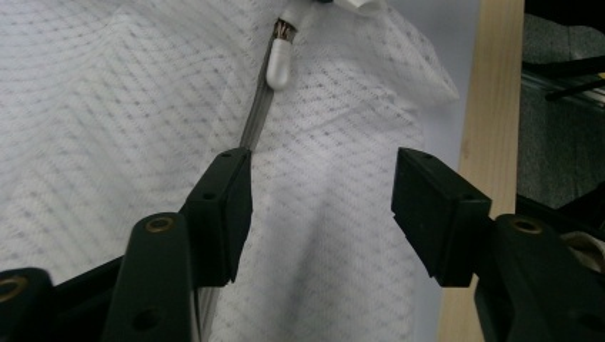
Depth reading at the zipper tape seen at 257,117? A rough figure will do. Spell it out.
six inches
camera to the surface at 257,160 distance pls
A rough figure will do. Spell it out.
six inches
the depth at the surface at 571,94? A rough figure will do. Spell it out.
thirty-eight inches
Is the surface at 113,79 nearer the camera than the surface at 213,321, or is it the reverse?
the surface at 213,321
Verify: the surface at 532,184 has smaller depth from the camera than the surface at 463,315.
no
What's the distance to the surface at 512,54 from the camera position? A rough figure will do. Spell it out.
eight inches
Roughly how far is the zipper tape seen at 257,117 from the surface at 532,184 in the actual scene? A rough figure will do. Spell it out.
thirty-nine inches
